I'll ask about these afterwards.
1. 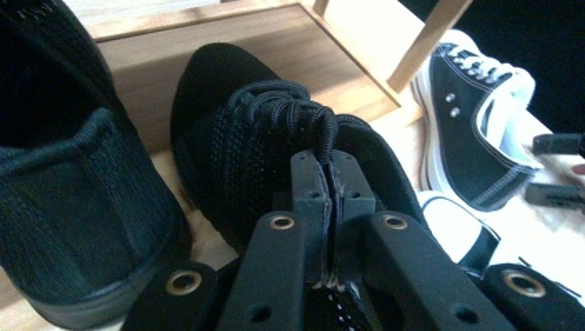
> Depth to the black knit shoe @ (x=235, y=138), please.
14.7 centimeters
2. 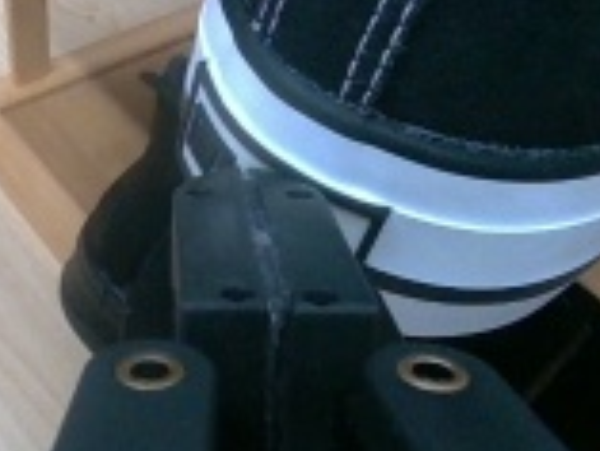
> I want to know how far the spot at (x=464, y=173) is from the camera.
13.6 centimeters
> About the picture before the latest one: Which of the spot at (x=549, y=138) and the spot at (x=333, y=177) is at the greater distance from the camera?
the spot at (x=549, y=138)
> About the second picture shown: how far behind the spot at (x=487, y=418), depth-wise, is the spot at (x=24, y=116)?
31.9 centimeters
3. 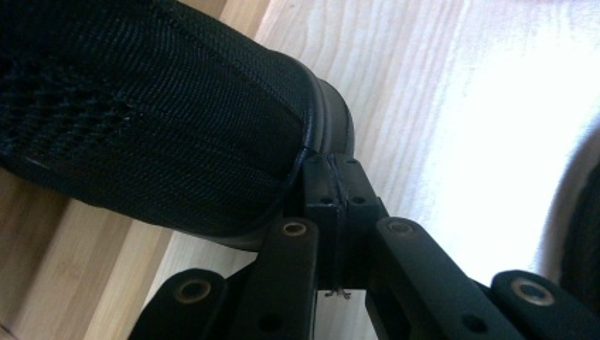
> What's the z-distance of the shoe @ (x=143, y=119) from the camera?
8.7 centimeters
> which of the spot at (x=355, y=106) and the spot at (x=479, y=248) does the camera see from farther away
the spot at (x=355, y=106)
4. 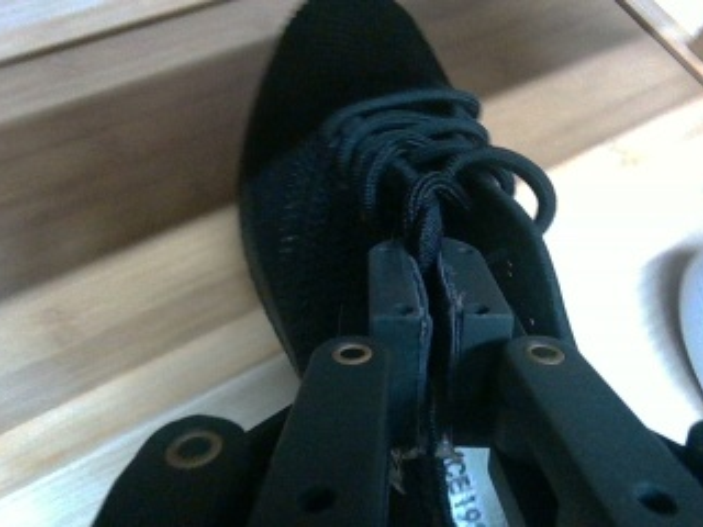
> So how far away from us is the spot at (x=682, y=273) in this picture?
23.4 centimeters
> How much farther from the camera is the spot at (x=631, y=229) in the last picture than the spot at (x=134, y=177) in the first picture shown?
12.2 centimeters
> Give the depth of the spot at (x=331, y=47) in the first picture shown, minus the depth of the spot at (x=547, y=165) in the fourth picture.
9.3 centimeters
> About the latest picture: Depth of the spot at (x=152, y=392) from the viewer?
19.4 centimeters
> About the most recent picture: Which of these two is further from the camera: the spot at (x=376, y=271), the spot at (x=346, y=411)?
the spot at (x=376, y=271)
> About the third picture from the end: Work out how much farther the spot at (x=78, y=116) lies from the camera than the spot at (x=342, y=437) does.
31.5 centimeters
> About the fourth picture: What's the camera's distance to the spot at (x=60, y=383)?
19.7 centimeters
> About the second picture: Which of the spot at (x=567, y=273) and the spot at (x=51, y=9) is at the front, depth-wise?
the spot at (x=567, y=273)
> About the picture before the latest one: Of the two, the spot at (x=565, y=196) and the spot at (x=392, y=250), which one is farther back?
the spot at (x=565, y=196)
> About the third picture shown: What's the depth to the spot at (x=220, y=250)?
16.4 centimeters
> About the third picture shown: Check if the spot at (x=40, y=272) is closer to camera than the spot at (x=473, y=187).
no
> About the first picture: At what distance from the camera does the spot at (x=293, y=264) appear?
5.9 centimeters
